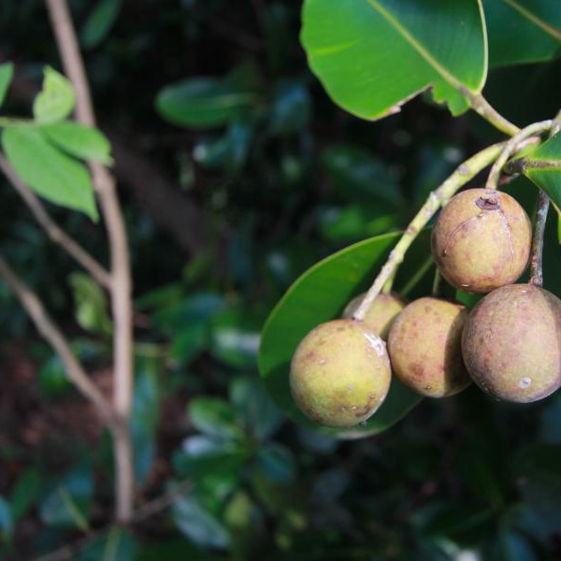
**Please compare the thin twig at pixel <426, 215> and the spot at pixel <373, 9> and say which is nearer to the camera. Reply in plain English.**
The thin twig at pixel <426, 215> sits closer.

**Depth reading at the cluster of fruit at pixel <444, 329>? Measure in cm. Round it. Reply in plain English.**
Somewhere near 32 centimetres.

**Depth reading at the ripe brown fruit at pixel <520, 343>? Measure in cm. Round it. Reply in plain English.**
Close to 29 centimetres.

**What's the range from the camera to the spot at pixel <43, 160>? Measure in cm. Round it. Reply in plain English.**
About 46 centimetres from the camera.

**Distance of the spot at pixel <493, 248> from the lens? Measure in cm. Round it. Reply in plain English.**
I'd say 30 centimetres.

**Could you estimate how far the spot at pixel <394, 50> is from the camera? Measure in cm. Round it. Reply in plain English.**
It's about 37 centimetres away.

